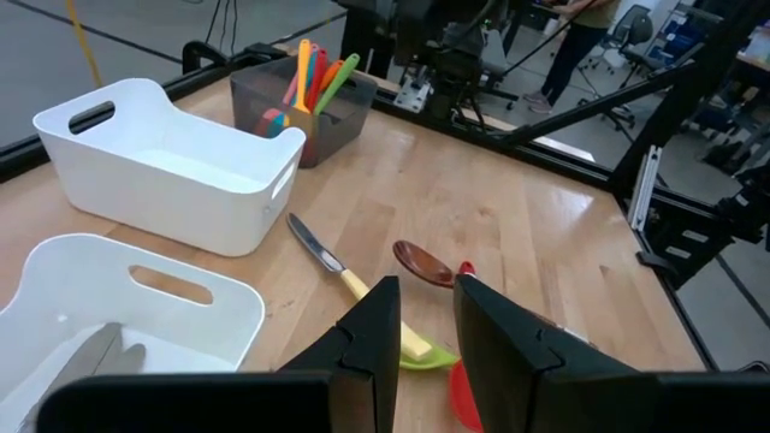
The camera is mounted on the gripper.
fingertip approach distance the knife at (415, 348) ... 6.1 in
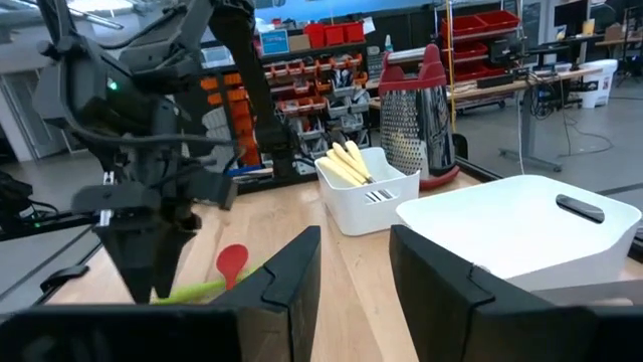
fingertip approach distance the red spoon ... 11.4 in
